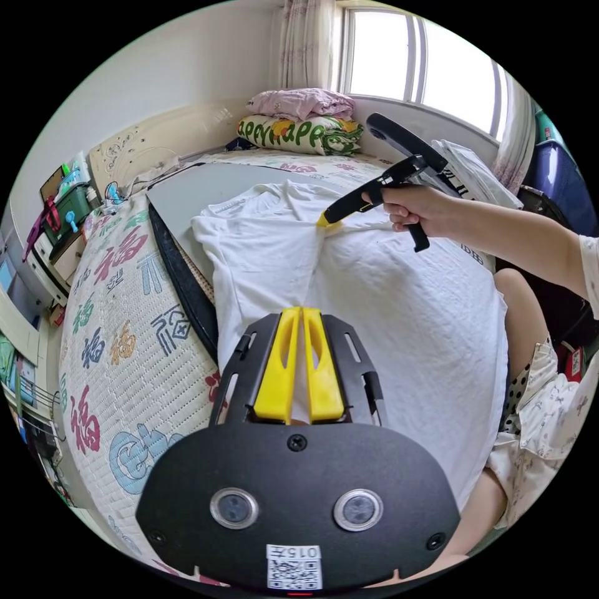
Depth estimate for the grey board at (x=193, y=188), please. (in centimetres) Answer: 67.3
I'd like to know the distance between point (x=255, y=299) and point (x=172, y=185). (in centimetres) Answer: 123.3
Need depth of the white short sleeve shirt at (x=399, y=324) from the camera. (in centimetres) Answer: 25.2
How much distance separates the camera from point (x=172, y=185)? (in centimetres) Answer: 80.6
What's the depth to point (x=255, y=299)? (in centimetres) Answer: 28.7
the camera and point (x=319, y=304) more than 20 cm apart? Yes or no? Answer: yes
